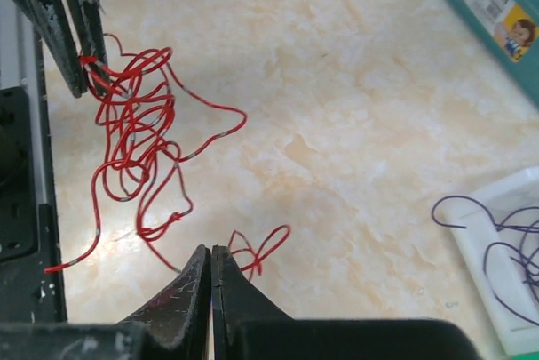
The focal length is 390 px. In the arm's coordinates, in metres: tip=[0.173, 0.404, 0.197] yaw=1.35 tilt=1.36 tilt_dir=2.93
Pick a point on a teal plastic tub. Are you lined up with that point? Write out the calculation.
Teal plastic tub: at (533, 22)
Where the gripper would land if it went straight down: (220, 334)
Error right in the image ≈ 0.291 m
Error up in the image ≈ 0.264 m
Image right, in the arm's axes = (cos(yaw), sin(yaw)) = (cos(1.35), sin(1.35)) = (0.219, 0.976)
Image up, in the arm's axes = (-sin(yaw), cos(yaw)) = (-0.976, 0.219)
Move = error right · image right + error up · image up = 0.291 · (0.219, 0.976) + 0.264 · (-0.976, 0.219) = (-0.194, 0.342) m
Goal = tip + move = (0.173, 0.404) + (-0.194, 0.342) = (-0.021, 0.746) m
Length of the move = √((-0.194)² + 0.342²) = 0.393 m
Lined up (within 0.02 m)? 0.393 ≥ 0.02, so no
